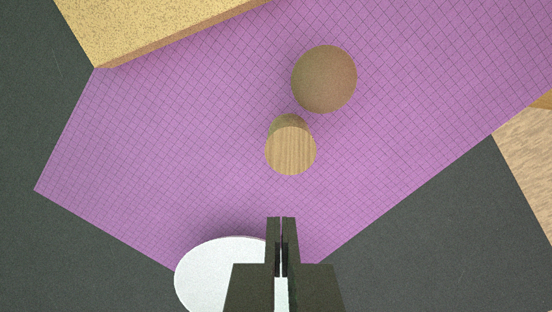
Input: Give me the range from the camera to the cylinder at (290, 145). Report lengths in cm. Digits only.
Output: 18.1
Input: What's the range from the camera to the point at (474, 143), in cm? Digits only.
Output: 23.5
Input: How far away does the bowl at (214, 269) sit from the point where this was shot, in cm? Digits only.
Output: 31.3
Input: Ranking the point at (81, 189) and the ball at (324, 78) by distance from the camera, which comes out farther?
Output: point at (81, 189)
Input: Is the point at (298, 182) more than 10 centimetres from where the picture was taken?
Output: yes
